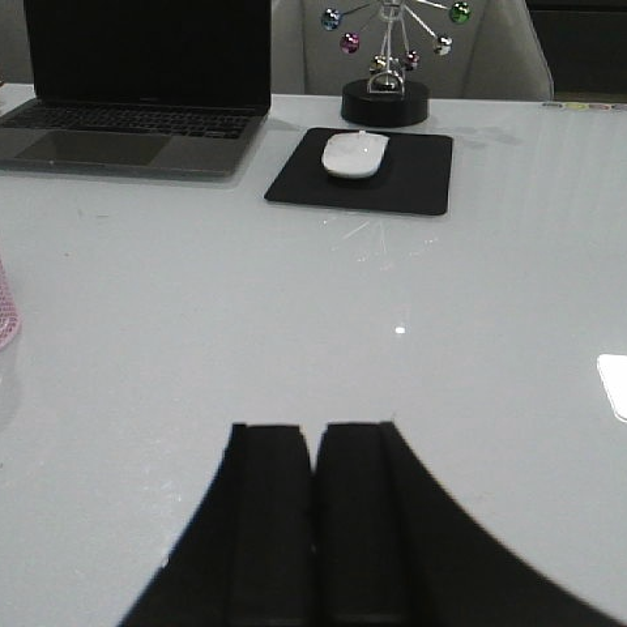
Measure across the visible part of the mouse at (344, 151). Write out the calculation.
Actual span ≈ 5.8 cm
Endpoints: (324, 148), (381, 159)
Span in the image = √((381 − 324)² + (159 − 148)²) = 58 px
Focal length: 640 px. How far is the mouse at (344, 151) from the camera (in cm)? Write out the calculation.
Depth = focal length × actual span / span in the image = 640 × 5.8 / 58 = 64.0 cm
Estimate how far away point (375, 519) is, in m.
0.089
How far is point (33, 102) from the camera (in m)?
0.800
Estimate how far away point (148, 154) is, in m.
0.652
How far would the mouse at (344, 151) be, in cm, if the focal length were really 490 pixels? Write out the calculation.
Depth = focal length × actual span / span in the image = 490 × 5.8 / 58 = 49.0 cm
